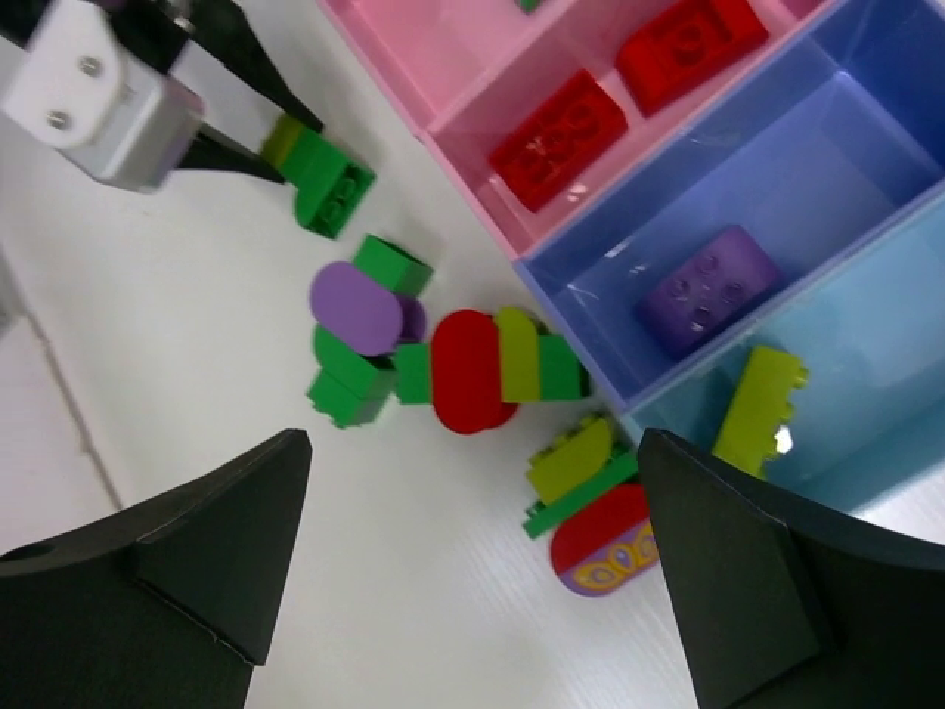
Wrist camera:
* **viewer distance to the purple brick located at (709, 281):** 10.3 in
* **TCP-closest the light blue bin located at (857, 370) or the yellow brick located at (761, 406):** the yellow brick
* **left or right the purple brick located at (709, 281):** right
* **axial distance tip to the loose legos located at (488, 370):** 4.1 in
